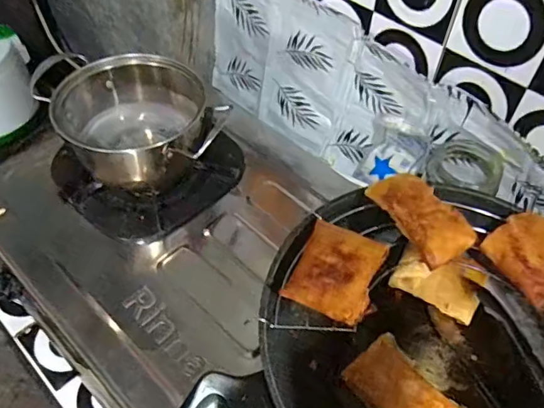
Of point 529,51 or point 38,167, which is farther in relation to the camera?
point 38,167

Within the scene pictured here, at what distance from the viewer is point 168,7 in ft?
3.074

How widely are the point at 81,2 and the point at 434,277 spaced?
1.106m

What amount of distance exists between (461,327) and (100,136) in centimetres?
48.6

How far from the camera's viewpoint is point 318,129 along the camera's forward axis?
2.524ft

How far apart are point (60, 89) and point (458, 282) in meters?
0.479

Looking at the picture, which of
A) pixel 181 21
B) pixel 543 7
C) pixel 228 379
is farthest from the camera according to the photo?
pixel 181 21

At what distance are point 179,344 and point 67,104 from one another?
12.14 inches

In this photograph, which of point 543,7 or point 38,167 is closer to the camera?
point 543,7

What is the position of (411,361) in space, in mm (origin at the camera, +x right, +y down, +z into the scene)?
(130, 147, 463)

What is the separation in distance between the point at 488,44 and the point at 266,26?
1.120 ft

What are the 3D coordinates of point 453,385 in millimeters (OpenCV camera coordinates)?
(166, 166, 456)

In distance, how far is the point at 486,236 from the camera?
44.3cm

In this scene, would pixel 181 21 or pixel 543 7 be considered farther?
pixel 181 21

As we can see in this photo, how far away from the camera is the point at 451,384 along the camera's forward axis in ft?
1.497

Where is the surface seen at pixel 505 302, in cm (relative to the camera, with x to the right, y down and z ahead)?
(23.0, 9.7, 48.8)

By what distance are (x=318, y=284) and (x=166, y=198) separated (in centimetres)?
29.0

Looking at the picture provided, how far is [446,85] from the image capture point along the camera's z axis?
0.563 m

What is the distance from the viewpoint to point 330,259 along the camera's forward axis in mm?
420

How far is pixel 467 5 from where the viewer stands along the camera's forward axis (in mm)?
503

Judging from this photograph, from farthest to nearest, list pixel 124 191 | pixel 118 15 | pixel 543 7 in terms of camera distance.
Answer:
pixel 118 15
pixel 124 191
pixel 543 7

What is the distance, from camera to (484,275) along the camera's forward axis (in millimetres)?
500

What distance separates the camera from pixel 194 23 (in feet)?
2.940
